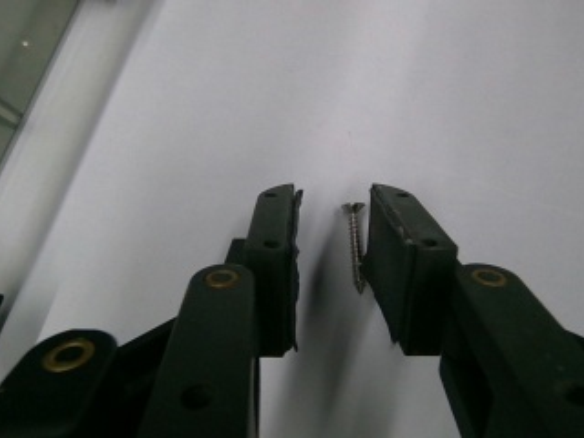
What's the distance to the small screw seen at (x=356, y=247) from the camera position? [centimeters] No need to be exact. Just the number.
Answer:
11
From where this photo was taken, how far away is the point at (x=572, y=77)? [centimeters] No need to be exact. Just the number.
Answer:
12
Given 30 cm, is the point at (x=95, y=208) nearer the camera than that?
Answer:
Yes.
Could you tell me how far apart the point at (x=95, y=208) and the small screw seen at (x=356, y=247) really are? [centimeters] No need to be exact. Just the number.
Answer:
8
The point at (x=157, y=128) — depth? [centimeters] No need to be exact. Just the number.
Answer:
12
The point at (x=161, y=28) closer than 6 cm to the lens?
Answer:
No.
